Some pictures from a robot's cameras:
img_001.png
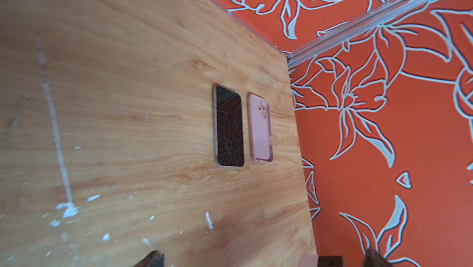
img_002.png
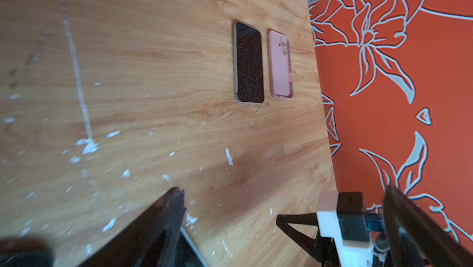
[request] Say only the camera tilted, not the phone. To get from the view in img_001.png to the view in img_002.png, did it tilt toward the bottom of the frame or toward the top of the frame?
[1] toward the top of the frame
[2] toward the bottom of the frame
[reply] 2
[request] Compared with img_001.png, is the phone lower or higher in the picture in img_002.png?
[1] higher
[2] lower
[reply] 1
